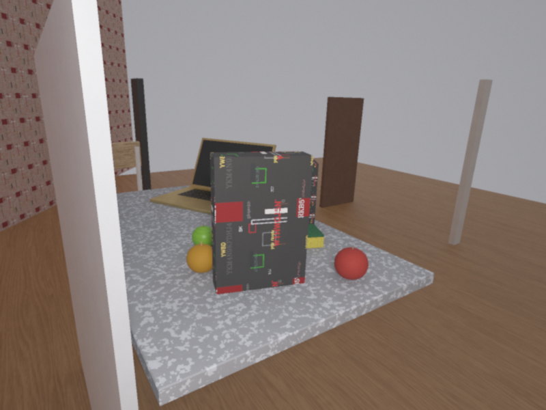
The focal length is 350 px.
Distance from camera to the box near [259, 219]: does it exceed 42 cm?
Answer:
yes
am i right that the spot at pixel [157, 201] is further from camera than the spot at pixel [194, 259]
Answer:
yes
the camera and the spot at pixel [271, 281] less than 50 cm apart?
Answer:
no
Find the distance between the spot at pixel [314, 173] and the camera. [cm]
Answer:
roughly 105.6 cm
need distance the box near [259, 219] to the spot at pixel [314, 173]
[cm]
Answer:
roughly 40.8 cm
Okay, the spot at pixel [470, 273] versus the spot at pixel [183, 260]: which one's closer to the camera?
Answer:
the spot at pixel [183, 260]
